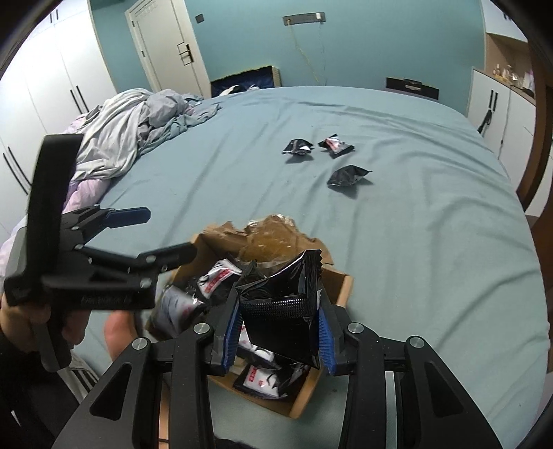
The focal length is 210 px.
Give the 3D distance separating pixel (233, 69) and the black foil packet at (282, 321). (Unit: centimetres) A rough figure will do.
220

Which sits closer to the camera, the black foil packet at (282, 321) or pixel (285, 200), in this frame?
black foil packet at (282, 321)

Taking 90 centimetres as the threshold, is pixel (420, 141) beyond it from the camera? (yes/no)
No.

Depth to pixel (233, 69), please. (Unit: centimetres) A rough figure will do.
154

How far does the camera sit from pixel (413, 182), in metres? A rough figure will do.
0.32

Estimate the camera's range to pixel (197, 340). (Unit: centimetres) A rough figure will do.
7

